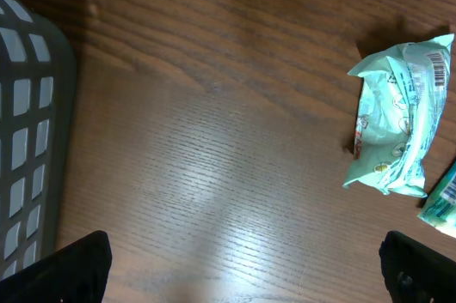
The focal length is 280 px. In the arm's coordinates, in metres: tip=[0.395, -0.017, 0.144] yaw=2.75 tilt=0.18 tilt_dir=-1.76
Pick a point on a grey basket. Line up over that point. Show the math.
Grey basket: pixel (21, 62)
Spot straight below the gripper: (249, 139)
Offset right in the image ≈ -0.132 m
Offset up in the image ≈ 0.062 m
Image right, in the arm's axes = (cos(yaw), sin(yaw)) = (cos(2.75), sin(2.75)) = (-0.924, 0.382)
Image up, in the arm's axes = (-sin(yaw), cos(yaw)) = (-0.382, -0.924)
Move = offset right × image right + offset up × image up = -0.132 × (-0.924, 0.382) + 0.062 × (-0.382, -0.924) = (0.098, -0.108) m
Target = tip + move = (0.395, -0.017) + (0.098, -0.108) = (0.493, -0.125) m
Distance to move = √(0.098² + (-0.108)²) = 0.146 m
Lined up already (within 0.02 m)? 0.146 ≥ 0.02, so no
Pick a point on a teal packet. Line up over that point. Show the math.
Teal packet: pixel (405, 72)
Spot straight below the gripper: (249, 139)
Offset right in the image ≈ 0.102 m
Offset up in the image ≈ 0.059 m
Image right, in the arm's axes = (cos(yaw), sin(yaw)) = (cos(2.75), sin(2.75)) = (-0.924, 0.382)
Image up, in the arm's axes = (-sin(yaw), cos(yaw)) = (-0.382, -0.924)
Move = offset right × image right + offset up × image up = 0.102 × (-0.924, 0.382) + 0.059 × (-0.382, -0.924) = (-0.117, -0.016) m
Target = tip + move = (0.395, -0.017) + (-0.117, -0.016) = (0.278, -0.033) m
Distance to move = √((-0.117)² + (-0.016)²) = 0.118 m
Lined up already (within 0.02 m)? 0.118 ≥ 0.02, so no
